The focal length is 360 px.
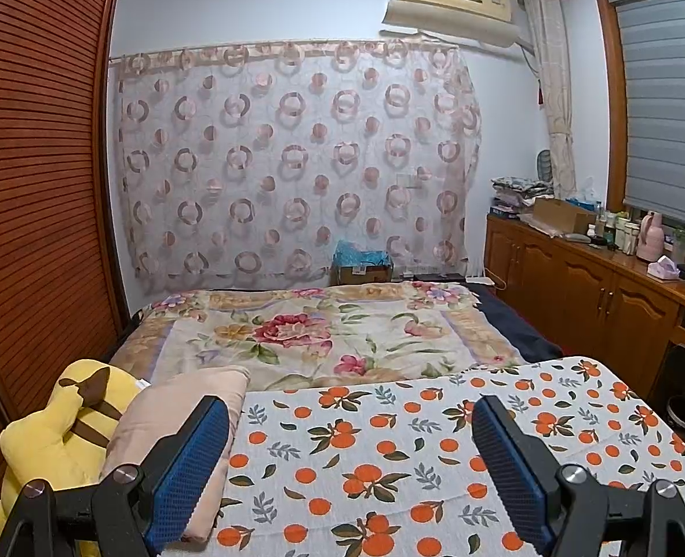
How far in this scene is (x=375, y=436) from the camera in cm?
36.3

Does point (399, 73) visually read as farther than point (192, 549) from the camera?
Yes

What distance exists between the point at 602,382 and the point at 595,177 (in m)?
1.835

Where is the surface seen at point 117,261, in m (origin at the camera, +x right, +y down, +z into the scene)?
(-0.850, -0.080, 1.164)

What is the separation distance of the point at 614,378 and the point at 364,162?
6.113ft

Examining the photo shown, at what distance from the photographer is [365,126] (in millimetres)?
1997

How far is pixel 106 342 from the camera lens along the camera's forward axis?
3.435 ft

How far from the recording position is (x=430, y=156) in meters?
2.074

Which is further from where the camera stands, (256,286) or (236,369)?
(256,286)

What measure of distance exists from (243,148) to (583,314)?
6.557ft

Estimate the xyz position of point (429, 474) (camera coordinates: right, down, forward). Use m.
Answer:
(0.085, 0.191, 0.308)

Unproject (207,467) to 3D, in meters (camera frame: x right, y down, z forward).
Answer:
(-0.040, 0.054, 0.089)

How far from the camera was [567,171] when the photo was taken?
1830 millimetres

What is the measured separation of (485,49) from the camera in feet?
6.236

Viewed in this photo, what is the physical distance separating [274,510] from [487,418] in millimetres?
264

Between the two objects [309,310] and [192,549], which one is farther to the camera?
[309,310]

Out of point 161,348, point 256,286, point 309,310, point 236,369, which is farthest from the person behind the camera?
point 256,286

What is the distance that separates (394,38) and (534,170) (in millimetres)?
1299

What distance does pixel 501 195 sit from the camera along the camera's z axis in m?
2.105

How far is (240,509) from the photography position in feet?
0.883

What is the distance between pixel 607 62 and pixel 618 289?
134.2 centimetres

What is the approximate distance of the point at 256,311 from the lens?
4.344ft

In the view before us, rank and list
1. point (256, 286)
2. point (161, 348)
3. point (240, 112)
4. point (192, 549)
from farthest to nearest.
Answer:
point (256, 286) → point (240, 112) → point (161, 348) → point (192, 549)
